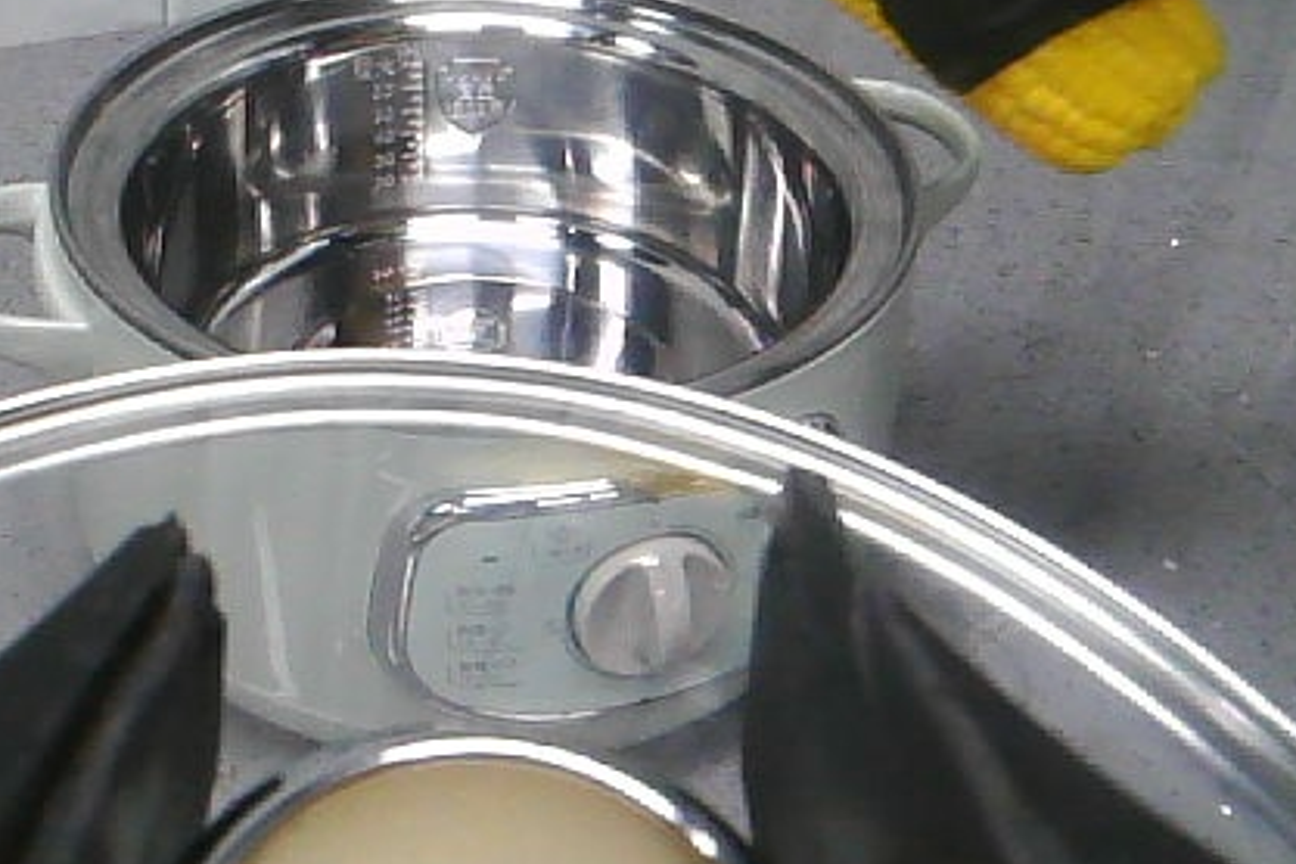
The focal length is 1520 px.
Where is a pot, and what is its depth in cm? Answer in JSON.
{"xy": [582, 172], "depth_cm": 52.2}
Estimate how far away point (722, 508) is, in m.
0.349
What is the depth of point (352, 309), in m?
0.510
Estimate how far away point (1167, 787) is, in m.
0.165
